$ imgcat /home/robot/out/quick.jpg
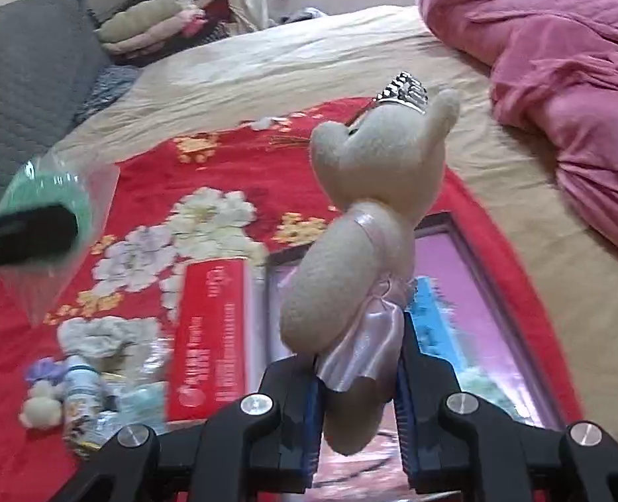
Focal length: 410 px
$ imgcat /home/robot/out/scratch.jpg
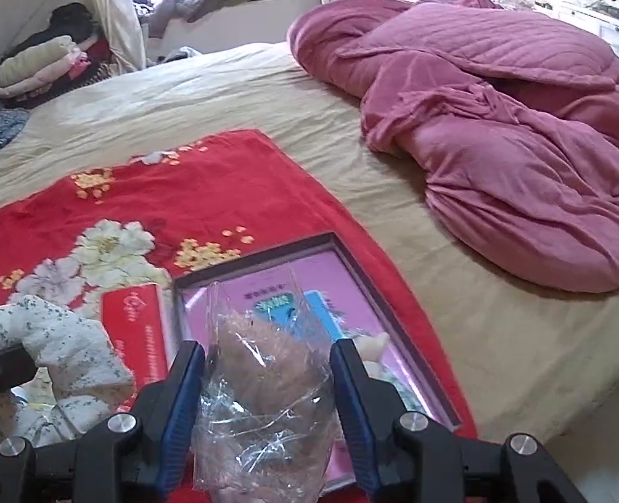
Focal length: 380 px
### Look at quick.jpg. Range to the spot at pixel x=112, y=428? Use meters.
0.328 m.

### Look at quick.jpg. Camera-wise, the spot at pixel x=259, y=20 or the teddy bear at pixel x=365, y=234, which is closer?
The teddy bear at pixel x=365, y=234.

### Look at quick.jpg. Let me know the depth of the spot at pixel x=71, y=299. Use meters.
0.550 m.

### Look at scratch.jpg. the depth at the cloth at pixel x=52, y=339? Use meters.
0.138 m.

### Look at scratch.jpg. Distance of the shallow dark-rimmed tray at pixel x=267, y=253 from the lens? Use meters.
0.492 m.

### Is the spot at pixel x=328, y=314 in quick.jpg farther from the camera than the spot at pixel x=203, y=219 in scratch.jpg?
No.

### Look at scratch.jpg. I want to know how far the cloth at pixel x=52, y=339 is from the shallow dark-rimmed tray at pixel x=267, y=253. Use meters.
0.361 m.

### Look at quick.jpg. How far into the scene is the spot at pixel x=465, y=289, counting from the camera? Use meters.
0.404 m.

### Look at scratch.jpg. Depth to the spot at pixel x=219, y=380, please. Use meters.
0.113 m.

